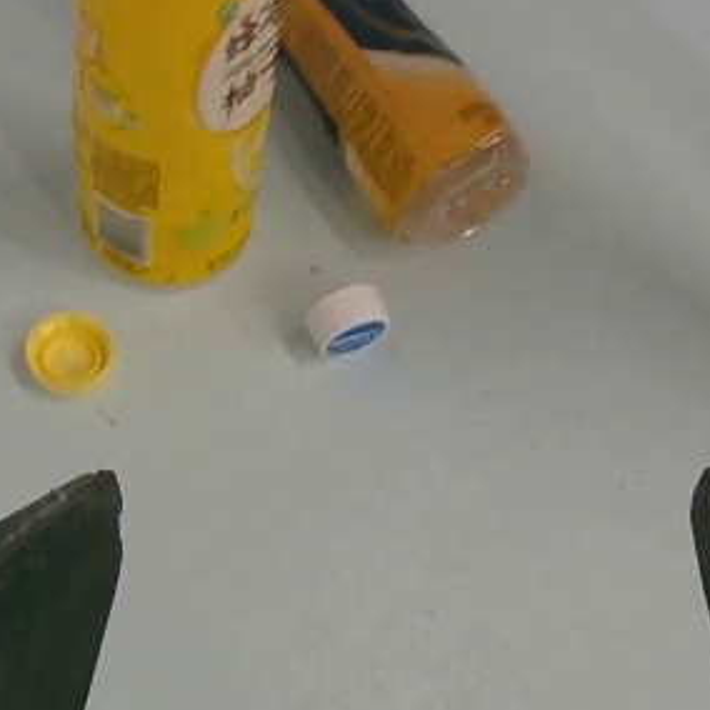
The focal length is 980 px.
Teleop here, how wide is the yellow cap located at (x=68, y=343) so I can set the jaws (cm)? 3.0 centimetres
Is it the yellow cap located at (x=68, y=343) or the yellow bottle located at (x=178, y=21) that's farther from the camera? the yellow cap
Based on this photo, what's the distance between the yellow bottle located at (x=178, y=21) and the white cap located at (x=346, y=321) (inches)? 5.1 inches
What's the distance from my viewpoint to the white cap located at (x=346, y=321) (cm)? 36.7 centimetres
